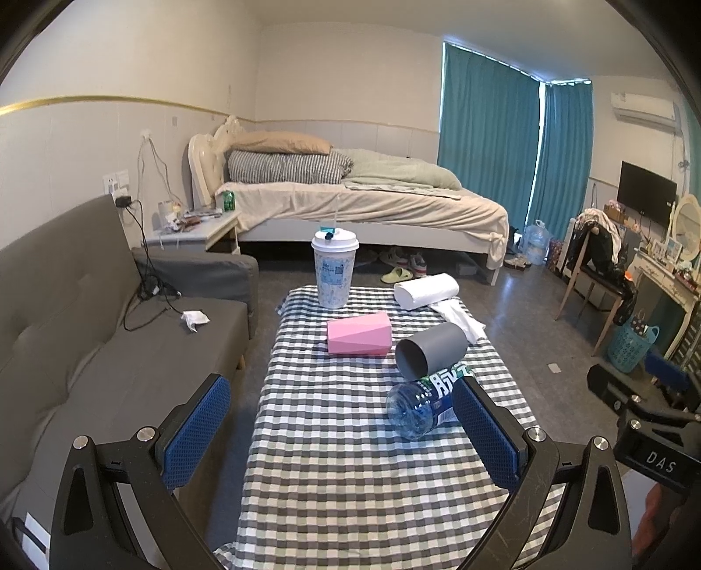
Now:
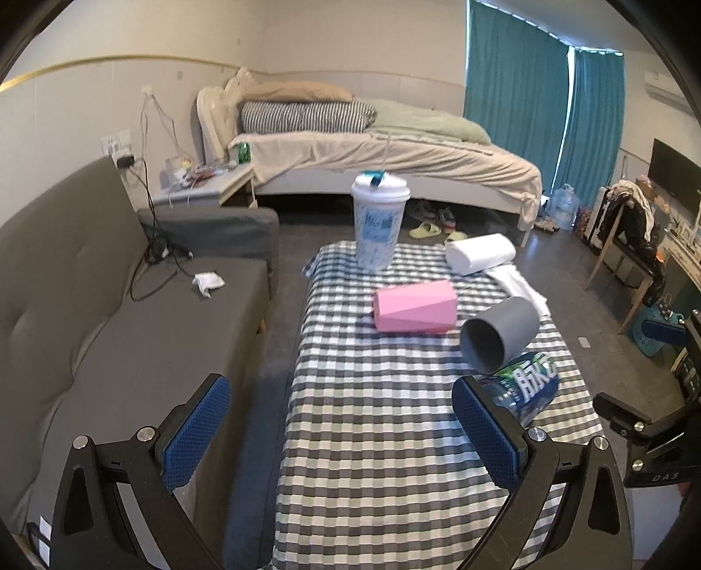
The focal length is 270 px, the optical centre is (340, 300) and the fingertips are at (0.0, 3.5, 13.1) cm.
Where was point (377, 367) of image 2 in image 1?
[326, 379]
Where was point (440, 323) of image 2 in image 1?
[378, 346]
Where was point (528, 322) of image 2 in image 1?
[454, 343]
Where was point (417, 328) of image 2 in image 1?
[360, 350]
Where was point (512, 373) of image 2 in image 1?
[429, 377]
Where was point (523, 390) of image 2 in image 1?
[438, 389]
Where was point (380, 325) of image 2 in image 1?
[330, 348]
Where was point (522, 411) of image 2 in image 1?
[436, 405]
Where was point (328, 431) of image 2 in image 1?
[285, 423]
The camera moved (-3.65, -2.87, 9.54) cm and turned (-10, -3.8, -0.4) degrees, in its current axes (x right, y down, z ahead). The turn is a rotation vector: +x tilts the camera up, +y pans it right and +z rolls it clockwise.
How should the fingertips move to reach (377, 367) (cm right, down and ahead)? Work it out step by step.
In image 1: (326, 379)
Lens distortion: small
With the camera's turn undone = (326, 379) rotated by (10, 3.8, 0.4) degrees = (344, 330)
Parallax in y = 330 - 367 = -37 px
Pixels from centre = 330 - 300 = 30 px
Depth = (focal length * move down - pixels from centre * move ahead) / parallax = (270 * (-2.87) - 30 * 9.54) / (-37) = (-774.9 - 286.2) / (-37) = -1061.1 / (-37) = 28.7 cm
Right of the camera ≈ 4.0 cm
Down from the camera ≈ 7.3 cm
From the fingertips = (right, down, depth) - fingertips = (4.0, 7.3, 28.7) - (0.0, 3.5, 13.1) = (4.0, 3.8, 15.6) cm
Between the fingers? no
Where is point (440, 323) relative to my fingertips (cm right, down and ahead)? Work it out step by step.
In image 1: (378, 346)
Lens distortion: too large to triangulate
Depth ≈ 30.8 cm
Right of the camera ≈ 11.9 cm
Down from the camera ≈ 2.8 cm
From the fingertips = (right, down, depth) - fingertips = (11.9, 2.8, 30.8) - (0.0, 3.5, 13.1) = (11.9, -0.7, 17.7) cm
Between the fingers? no
